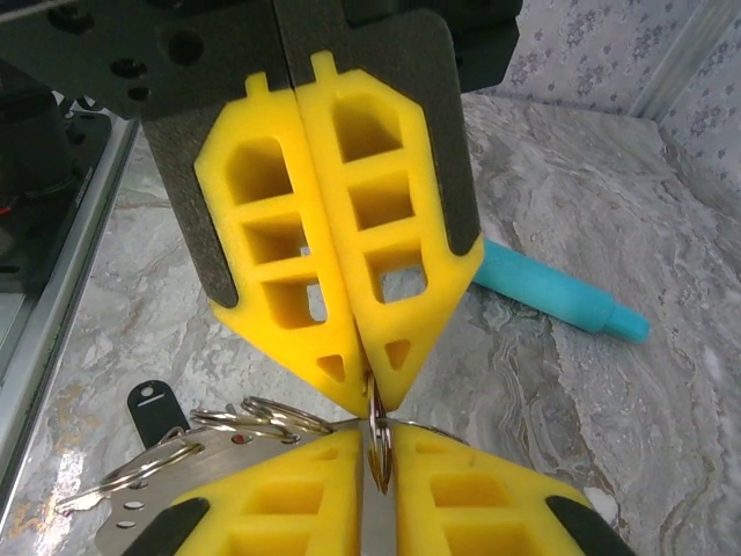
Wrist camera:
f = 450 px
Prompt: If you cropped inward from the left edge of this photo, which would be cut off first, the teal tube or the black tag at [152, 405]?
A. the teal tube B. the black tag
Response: B

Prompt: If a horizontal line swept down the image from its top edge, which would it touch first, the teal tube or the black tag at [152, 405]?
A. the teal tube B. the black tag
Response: A

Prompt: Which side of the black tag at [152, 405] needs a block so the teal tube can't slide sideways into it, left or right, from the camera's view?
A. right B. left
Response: A

